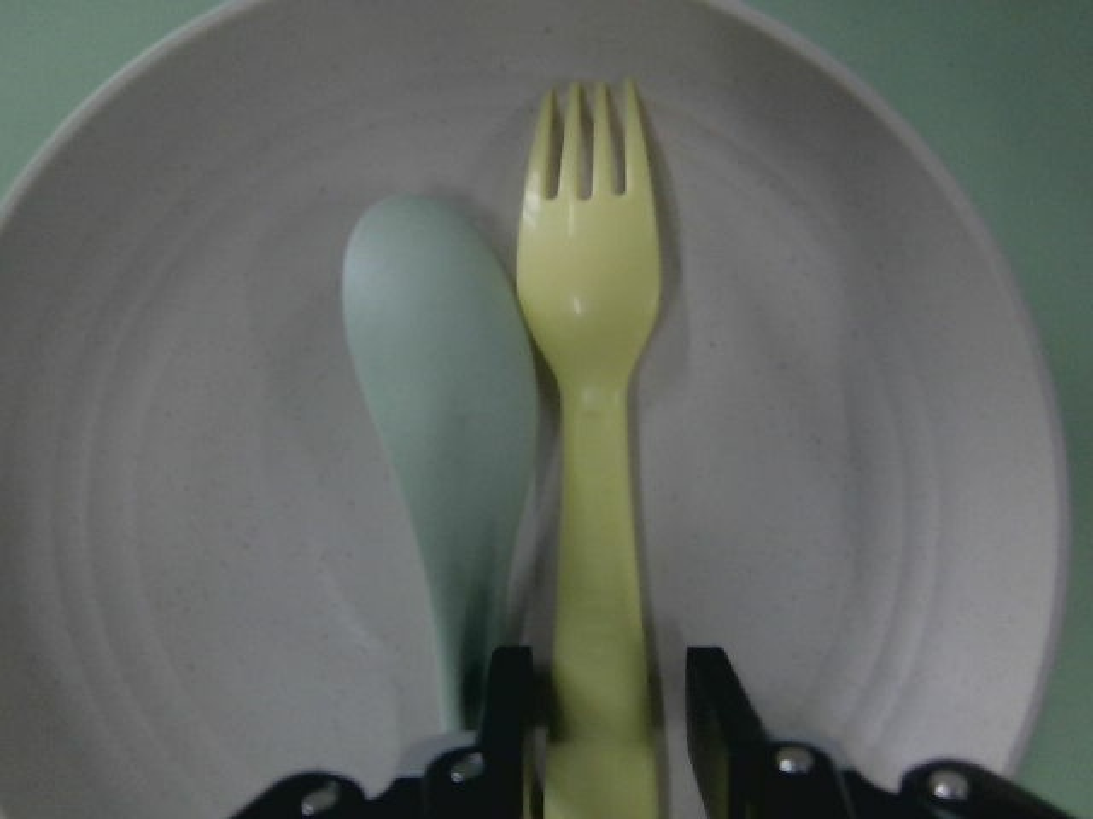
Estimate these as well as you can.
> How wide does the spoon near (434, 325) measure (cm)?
Looks like 2.8 cm.
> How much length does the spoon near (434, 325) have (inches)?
I'd say 3.3 in.
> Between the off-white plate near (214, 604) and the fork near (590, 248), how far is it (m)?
approx 0.103 m
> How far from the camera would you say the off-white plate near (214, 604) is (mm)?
Around 159 mm.
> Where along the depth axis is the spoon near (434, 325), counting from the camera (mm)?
It's 147 mm away.
